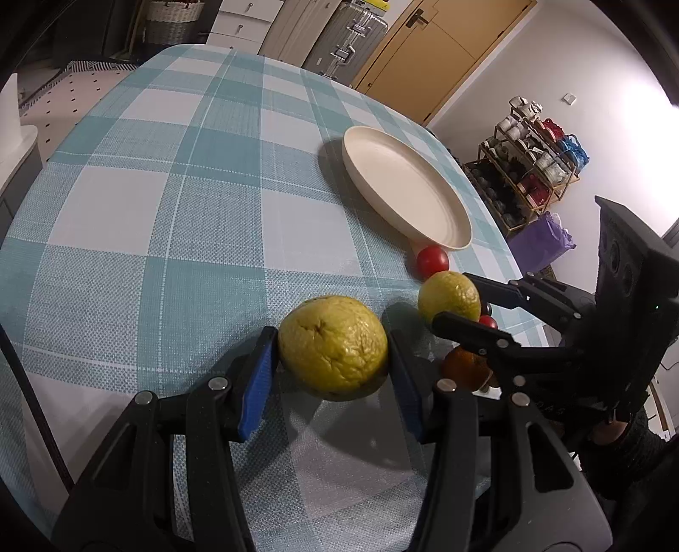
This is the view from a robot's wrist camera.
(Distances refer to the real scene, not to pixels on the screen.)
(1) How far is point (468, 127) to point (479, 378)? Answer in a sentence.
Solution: distance from point (468, 127) to point (479, 378) is roughly 283.7 centimetres
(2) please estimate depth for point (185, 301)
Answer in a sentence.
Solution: Point (185, 301) sits 13.7 centimetres from the camera.
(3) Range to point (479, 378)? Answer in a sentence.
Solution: The distance between the lens and point (479, 378) is 17.6 centimetres.
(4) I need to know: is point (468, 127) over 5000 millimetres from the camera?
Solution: Nope
